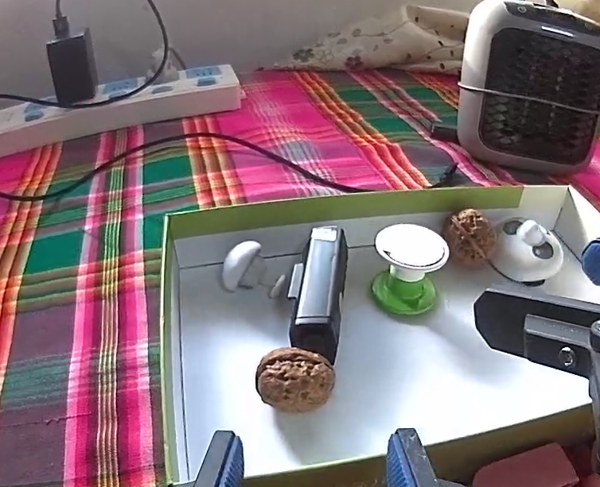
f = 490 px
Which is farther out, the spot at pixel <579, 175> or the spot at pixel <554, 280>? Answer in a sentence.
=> That would be the spot at pixel <579, 175>.
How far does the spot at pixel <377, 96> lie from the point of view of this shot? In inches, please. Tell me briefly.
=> Roughly 19.0in.
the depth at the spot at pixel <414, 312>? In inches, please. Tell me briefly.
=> 8.9in from the camera.
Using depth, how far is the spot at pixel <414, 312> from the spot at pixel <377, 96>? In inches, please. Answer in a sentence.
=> That's roughly 12.4in.
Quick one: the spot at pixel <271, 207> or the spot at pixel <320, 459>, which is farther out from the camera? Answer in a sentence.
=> The more distant is the spot at pixel <271, 207>.
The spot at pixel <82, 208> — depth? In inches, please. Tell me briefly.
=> Roughly 12.2in from the viewpoint.
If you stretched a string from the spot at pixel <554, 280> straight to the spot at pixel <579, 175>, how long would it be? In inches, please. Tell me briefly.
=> 6.6in or so.
